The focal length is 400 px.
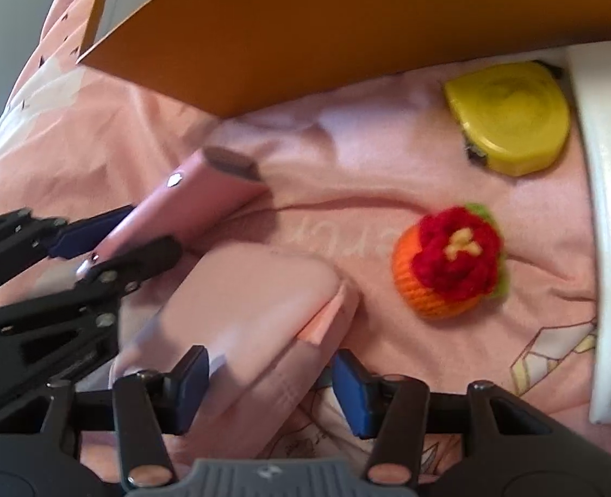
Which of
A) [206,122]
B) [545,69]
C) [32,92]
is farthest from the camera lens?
[32,92]

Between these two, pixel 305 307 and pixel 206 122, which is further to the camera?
pixel 206 122

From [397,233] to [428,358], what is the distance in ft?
0.194

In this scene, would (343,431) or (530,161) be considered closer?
(530,161)

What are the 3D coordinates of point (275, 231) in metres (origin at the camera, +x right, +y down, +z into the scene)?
(-0.016, -0.009, 0.218)

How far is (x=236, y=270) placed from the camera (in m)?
0.184

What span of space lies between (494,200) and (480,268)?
0.054 meters

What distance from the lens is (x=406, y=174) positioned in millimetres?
184

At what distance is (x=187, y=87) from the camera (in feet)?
0.738

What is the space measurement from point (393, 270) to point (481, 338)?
0.167 feet

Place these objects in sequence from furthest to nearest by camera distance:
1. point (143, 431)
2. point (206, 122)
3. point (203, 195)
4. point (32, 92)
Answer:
1. point (32, 92)
2. point (206, 122)
3. point (203, 195)
4. point (143, 431)

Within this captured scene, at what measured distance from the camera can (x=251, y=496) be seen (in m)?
0.050

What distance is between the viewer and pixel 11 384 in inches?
4.45

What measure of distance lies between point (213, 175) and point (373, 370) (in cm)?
12.0

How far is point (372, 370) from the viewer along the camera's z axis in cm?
18.5

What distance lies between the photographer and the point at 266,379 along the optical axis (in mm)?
143

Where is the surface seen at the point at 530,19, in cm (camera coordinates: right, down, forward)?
(9.8, -9.8, 13.5)

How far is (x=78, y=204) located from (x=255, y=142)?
14.0cm

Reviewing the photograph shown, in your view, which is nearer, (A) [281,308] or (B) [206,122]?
(A) [281,308]

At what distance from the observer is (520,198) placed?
164 millimetres

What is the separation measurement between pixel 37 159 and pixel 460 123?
11.47 inches

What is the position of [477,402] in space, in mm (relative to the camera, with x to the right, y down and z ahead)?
(40, 34, 83)

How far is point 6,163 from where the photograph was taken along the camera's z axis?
0.857 feet
